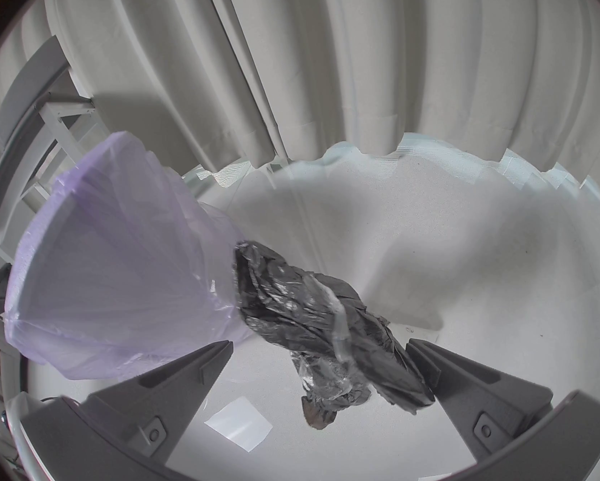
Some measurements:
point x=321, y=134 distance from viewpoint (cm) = 33
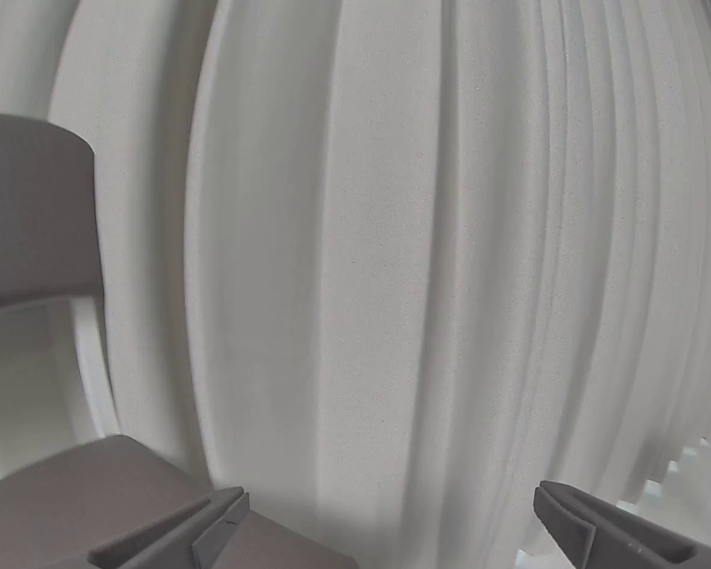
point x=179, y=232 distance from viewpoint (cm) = 34
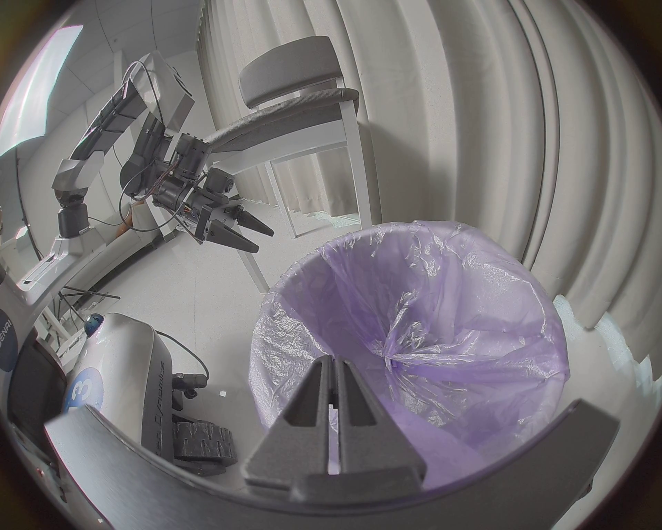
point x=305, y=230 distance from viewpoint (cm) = 87
